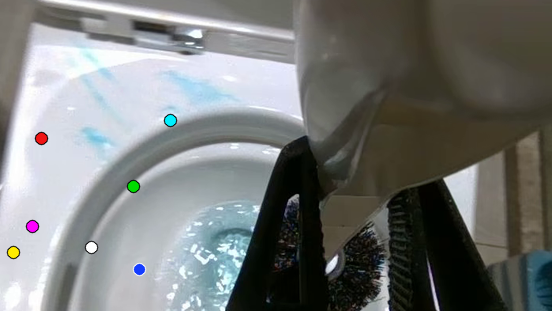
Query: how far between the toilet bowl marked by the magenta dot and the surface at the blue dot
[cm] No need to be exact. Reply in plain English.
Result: About 14cm apart.
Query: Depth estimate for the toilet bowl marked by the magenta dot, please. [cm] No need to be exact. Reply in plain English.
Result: The toilet bowl marked by the magenta dot sits about 40cm away.
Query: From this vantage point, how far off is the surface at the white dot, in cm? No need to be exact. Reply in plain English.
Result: Roughly 46cm.
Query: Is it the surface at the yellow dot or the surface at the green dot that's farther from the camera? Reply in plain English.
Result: The farther one is the surface at the green dot.
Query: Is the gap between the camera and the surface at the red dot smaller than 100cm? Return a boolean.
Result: True
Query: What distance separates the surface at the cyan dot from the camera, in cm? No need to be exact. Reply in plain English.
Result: Somewhere near 44cm.
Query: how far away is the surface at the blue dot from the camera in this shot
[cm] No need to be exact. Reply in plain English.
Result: Maybe 51cm.
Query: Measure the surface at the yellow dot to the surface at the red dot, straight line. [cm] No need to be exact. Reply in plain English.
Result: Approximately 9cm.
